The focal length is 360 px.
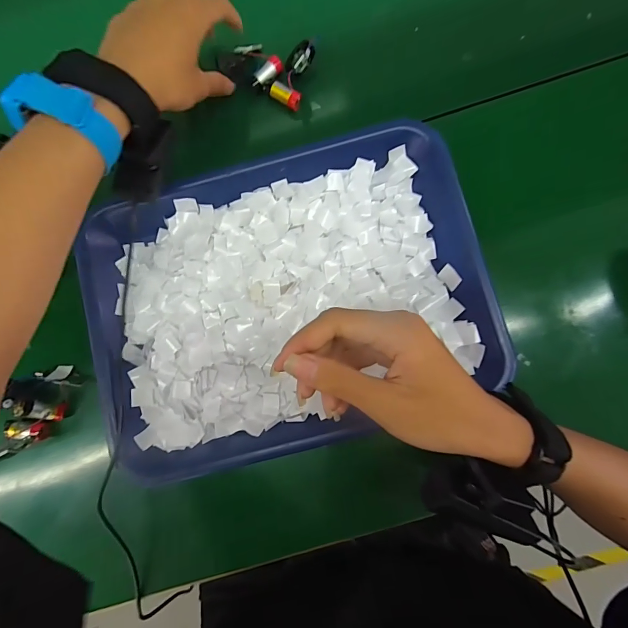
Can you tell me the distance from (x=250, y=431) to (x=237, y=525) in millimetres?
263

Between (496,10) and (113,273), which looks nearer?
(113,273)

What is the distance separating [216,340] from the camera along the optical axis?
31.7cm

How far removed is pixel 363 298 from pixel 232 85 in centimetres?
24.6

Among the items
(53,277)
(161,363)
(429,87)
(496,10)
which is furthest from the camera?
(429,87)

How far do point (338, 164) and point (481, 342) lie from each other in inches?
7.87

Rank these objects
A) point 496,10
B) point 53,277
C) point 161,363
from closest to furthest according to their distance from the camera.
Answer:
point 53,277 → point 161,363 → point 496,10

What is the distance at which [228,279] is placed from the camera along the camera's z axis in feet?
1.066

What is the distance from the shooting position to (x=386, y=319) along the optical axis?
20.6cm

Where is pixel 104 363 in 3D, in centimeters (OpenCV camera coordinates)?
(-18.0, 4.2, 30.4)

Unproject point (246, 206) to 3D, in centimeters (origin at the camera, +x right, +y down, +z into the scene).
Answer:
(-6.4, -10.0, 33.3)

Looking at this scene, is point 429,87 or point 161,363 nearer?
point 161,363

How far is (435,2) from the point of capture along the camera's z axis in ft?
1.430

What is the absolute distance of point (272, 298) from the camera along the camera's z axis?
320 mm

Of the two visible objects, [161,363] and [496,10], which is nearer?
[161,363]

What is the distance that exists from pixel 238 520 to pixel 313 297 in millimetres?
352

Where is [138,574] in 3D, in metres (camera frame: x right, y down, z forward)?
(-0.151, 0.223, 0.304)

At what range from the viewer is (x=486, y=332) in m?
0.302

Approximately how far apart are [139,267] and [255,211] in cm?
12.2

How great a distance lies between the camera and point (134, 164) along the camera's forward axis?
273 millimetres

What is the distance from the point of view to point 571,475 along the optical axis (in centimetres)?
25.7

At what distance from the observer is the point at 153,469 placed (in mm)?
290

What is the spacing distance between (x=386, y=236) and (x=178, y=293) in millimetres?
194
